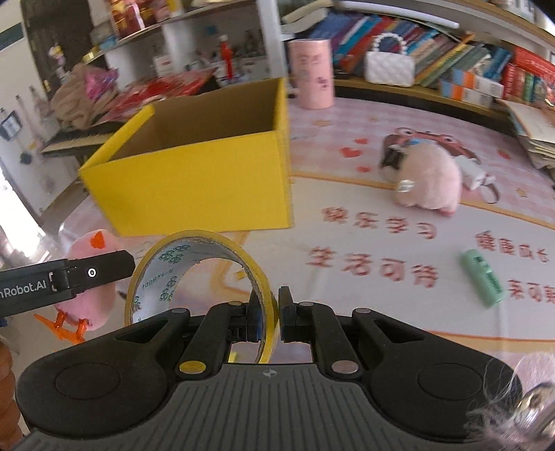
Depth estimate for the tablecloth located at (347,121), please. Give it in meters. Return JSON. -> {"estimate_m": 0.47}
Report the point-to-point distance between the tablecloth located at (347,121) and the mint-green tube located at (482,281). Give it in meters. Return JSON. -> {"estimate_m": 0.39}
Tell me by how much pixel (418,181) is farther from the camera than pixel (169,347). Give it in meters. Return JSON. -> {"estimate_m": 0.18}
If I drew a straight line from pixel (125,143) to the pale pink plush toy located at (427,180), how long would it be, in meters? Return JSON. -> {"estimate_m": 0.40}
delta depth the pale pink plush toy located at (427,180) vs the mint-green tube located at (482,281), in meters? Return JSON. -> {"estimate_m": 0.05}
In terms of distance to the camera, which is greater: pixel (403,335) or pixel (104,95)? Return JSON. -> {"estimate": "pixel (104,95)"}
